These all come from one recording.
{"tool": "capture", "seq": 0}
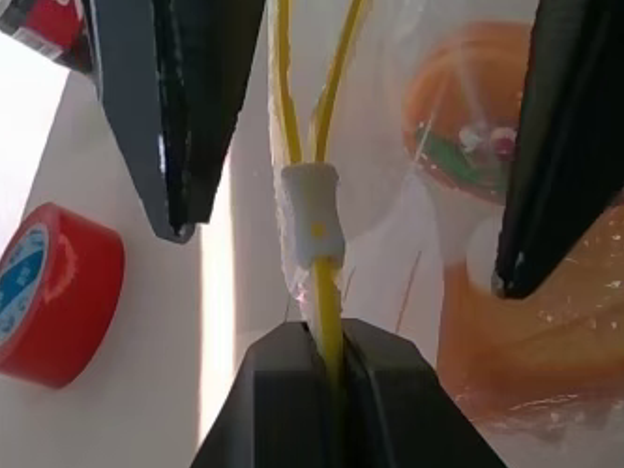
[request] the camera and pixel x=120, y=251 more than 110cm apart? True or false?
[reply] false
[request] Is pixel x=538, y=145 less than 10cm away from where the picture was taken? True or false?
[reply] true
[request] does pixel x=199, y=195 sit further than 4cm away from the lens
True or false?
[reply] true
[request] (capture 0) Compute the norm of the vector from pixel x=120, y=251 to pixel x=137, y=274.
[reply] roughly 3.2cm
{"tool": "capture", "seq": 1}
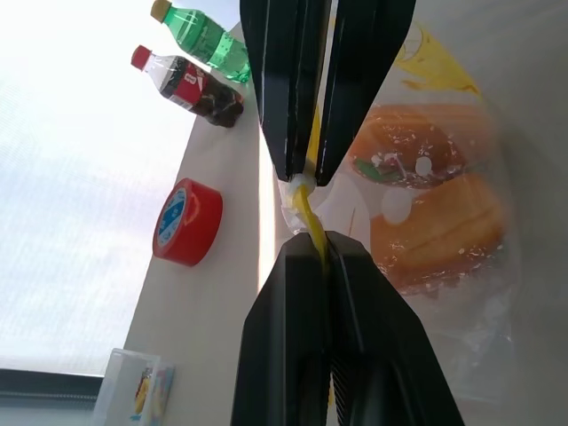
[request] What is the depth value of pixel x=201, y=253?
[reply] roughly 47.0cm
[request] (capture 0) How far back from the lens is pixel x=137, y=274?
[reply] roughly 46.4cm
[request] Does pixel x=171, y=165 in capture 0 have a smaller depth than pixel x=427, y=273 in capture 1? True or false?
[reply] true
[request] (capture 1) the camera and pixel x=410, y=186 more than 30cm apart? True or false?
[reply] false
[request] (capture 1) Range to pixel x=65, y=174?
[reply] roughly 75.4cm
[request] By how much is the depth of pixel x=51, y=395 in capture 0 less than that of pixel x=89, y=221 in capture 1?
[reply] 29.3cm
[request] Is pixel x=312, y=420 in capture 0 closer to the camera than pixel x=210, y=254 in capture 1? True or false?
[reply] true
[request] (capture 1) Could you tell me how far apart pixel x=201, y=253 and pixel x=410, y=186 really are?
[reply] roughly 34.3cm
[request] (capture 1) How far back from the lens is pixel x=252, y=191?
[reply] roughly 43.6cm
